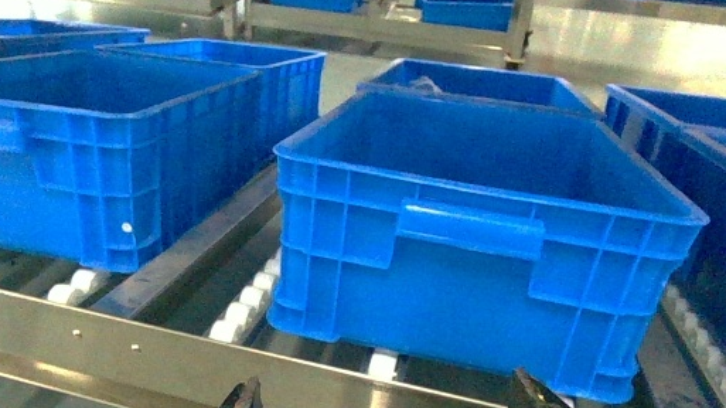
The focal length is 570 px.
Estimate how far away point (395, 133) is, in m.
0.82
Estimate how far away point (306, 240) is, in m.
0.48
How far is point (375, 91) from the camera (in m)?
0.80
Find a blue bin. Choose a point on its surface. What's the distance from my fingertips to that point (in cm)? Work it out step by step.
Where the fingertips would meet: at (382, 406), depth ≈ 10.0 cm
Blue bin: at (479, 234), depth ≈ 41.5 cm
Ahead = object depth - fingertip depth = 41.5 - 10.0 = 31.5 cm
Right of the fingertips ≈ 9.7 cm
Down from the fingertips ≈ -5.3 cm
Straight-line distance = sqrt(ahead^2 + right^2 + down^2) = sqrt(31.5^2 + 9.7^2 + (-5.3)^2) = 33.4 cm
